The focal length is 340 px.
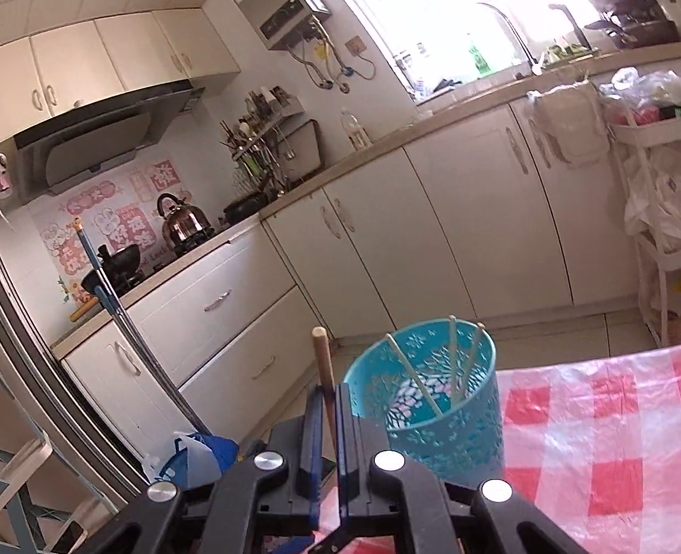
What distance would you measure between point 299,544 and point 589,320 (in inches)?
43.95

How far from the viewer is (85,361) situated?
2.748 feet

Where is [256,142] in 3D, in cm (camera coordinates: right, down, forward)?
(-46.2, -76.1, 177.9)

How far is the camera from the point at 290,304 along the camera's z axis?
1.528 metres

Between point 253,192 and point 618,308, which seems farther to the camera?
point 253,192

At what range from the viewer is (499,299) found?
1.102m

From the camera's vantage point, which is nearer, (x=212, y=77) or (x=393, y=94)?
(x=393, y=94)

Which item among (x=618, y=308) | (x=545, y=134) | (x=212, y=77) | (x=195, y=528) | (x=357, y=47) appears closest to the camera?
(x=195, y=528)

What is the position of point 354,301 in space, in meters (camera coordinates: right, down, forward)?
(0.059, 0.103, 1.469)

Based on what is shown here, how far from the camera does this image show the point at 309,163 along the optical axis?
171.5 centimetres

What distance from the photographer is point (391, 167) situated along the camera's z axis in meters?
1.083

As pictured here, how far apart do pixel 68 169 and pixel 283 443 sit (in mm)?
1782

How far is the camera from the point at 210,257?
4.187 ft

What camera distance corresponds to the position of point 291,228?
144.7 cm

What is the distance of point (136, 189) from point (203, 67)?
78.5cm

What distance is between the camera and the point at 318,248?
1423mm

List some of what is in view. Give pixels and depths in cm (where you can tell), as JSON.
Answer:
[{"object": "holder", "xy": [443, 423], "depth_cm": 20.4}, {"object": "wooden utensil handle", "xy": [323, 359]}]

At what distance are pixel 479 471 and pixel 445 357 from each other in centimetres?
11.2
